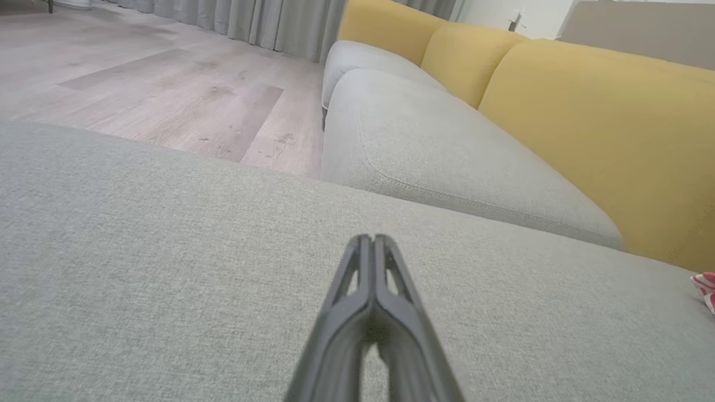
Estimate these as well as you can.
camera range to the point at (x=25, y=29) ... 72.9 in
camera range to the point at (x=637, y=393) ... 9.4 in
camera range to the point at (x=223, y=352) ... 7.4 in
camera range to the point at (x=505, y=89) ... 57.5 in
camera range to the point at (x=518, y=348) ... 9.6 in
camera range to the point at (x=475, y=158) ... 28.7 in
